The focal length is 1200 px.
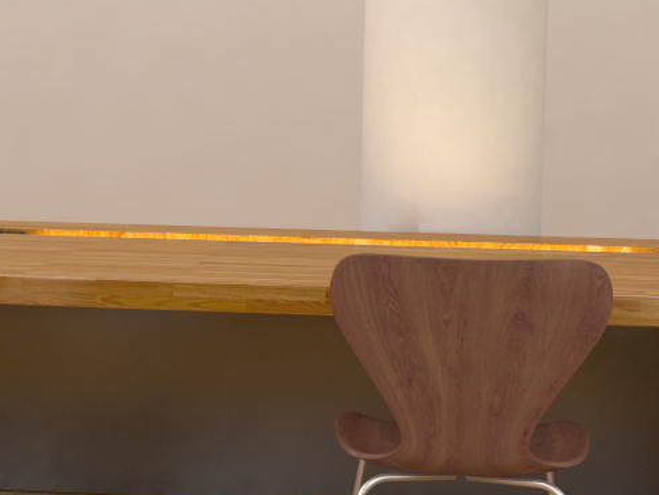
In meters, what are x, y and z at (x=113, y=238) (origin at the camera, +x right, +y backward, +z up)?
(-0.43, -2.43, 0.02)

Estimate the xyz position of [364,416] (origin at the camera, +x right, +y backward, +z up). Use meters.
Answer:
(0.06, -1.99, -0.28)

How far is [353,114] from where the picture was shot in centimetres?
439

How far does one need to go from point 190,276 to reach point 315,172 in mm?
2494

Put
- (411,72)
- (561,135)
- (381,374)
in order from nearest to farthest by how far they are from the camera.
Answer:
(381,374)
(411,72)
(561,135)

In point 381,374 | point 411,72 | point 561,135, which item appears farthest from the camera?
point 561,135

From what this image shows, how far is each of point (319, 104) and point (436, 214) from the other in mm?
1803

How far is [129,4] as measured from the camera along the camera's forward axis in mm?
4393

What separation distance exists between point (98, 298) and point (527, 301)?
27.5 inches

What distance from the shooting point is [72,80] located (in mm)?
4443

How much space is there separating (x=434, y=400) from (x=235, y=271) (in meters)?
0.47

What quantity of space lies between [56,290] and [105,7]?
105 inches

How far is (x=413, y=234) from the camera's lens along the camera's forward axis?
260cm

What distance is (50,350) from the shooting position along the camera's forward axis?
2.70 metres

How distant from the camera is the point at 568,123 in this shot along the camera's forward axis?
434 cm

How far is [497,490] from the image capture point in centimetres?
267

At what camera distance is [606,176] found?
171 inches

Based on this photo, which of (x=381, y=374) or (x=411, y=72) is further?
(x=411, y=72)

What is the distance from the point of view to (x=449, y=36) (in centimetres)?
261

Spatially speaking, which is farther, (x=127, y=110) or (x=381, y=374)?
(x=127, y=110)

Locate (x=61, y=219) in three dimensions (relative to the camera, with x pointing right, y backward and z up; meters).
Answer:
(-1.00, -4.51, 0.11)

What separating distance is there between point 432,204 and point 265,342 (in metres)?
0.48

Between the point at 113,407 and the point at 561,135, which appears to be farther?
the point at 561,135
